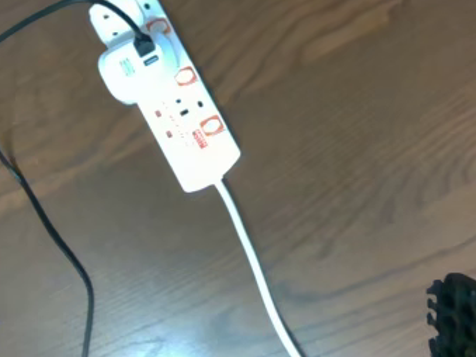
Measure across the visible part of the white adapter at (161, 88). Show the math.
True size ≈ 6.6 cm
Edge pixels: (135, 103), (196, 70)
Size in the image = √((196 - 135)² + (103 - 70)²) = 69 px
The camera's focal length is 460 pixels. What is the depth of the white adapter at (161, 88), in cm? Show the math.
Depth = focal length × true size / size in the image = 460 × 6.6 / 69 = 44.0 cm
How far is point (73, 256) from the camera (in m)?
0.453
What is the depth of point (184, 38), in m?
0.465
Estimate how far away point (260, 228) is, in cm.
45.4
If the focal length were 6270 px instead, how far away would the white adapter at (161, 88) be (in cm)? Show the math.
Depth = focal length × true size / size in the image = 6270 × 6.6 / 69 = 599.7 cm
